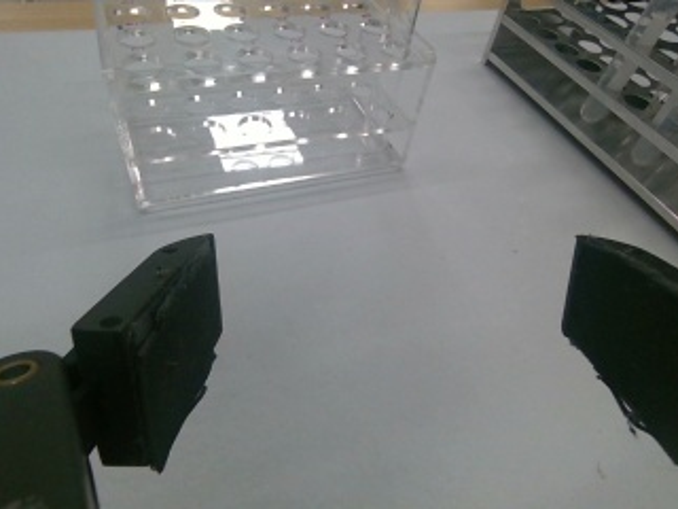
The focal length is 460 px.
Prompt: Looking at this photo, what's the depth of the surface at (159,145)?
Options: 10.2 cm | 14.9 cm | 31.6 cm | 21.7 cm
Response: 21.7 cm

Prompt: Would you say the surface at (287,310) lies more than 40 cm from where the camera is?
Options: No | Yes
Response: No

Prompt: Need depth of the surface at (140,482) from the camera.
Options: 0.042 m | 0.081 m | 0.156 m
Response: 0.156 m

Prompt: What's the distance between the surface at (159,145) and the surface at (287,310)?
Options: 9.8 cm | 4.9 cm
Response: 9.8 cm

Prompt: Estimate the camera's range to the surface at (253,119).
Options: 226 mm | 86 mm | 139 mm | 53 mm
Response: 226 mm

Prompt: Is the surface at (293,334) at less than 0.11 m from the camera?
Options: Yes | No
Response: No

